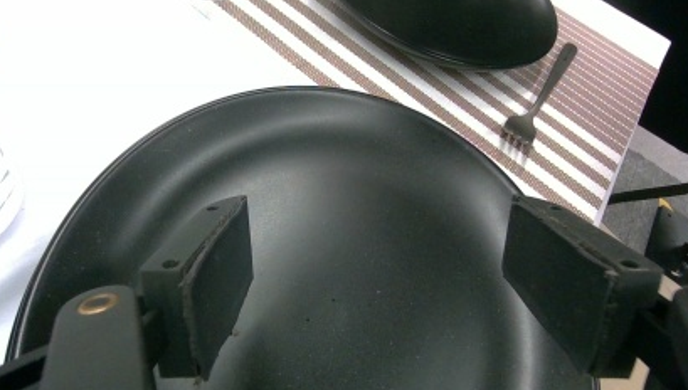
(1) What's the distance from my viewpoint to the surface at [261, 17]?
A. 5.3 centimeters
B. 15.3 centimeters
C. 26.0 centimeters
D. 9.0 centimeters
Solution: C. 26.0 centimeters
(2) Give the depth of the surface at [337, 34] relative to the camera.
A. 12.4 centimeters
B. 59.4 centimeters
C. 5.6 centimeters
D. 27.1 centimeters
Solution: D. 27.1 centimeters
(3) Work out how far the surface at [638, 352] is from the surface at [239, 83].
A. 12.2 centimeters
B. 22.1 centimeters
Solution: B. 22.1 centimeters
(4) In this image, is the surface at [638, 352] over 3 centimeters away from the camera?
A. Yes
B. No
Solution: A. Yes
